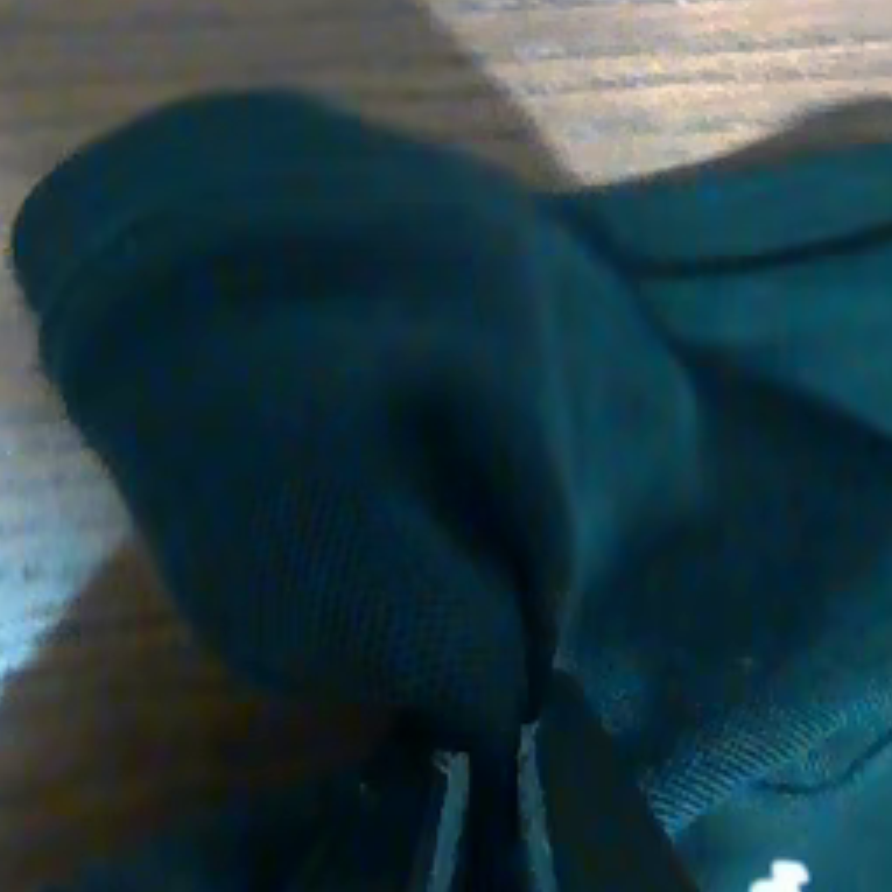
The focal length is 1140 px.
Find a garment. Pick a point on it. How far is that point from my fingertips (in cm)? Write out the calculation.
Where the fingertips would meet: pixel (470, 728), depth ≈ 9.5 cm
Garment: pixel (662, 435), depth ≈ 16.9 cm
Forward = object depth - fingertip depth = 16.9 - 9.5 = 7.4 cm
Right of the fingertips ≈ 2.8 cm
Down from the fingertips ≈ -1.8 cm
Total distance = sqrt(forward^2 + right^2 + down^2) = sqrt(7.4^2 + 2.8^2 + (-1.8)^2) = 8.1 cm
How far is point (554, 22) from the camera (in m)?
0.163
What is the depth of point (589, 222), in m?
0.167
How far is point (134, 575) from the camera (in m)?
0.157
